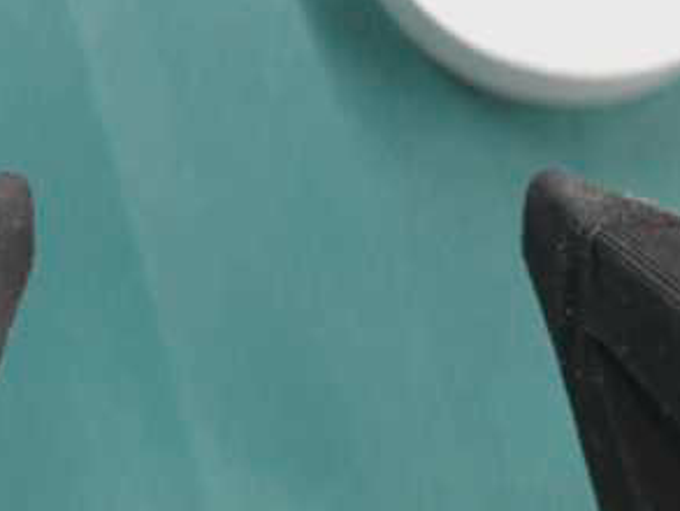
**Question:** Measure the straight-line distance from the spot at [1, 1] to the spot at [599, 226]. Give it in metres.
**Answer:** approx 0.152 m

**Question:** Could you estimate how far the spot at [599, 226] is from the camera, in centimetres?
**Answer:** Approximately 14.1 cm.

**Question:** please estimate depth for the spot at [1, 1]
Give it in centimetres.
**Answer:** Maybe 26.0 cm.

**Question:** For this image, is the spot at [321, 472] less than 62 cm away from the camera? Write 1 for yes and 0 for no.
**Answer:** 1

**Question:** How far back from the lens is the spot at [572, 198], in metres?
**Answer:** Roughly 0.150 m from the viewpoint.

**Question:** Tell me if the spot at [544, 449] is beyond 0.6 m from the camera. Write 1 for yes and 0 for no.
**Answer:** 0

